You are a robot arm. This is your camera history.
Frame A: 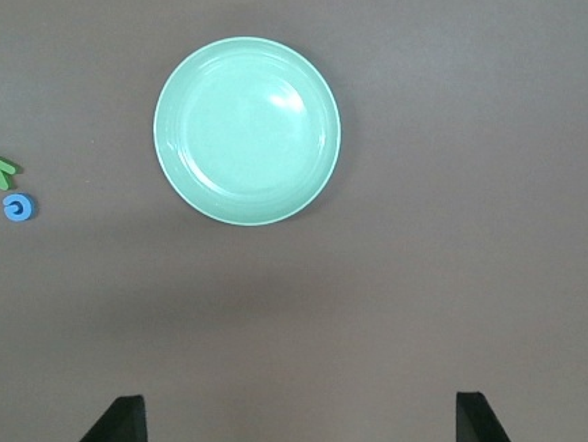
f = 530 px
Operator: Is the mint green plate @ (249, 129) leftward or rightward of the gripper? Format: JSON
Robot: {"value": "left"}
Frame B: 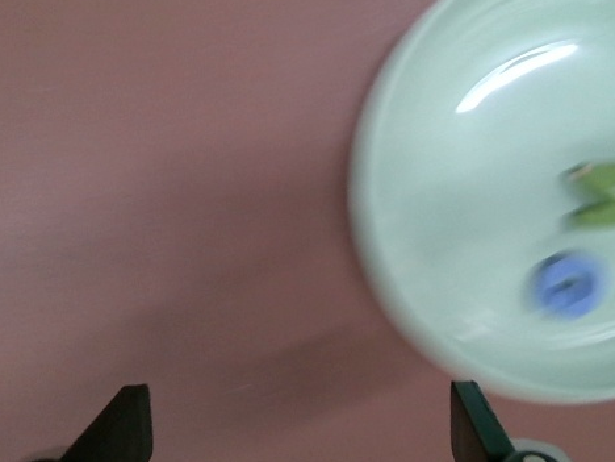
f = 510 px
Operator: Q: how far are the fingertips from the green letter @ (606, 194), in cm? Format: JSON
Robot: {"value_cm": 16.5}
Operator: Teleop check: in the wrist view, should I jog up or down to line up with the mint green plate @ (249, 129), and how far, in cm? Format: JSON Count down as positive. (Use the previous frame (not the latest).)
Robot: {"down_cm": -10.1}
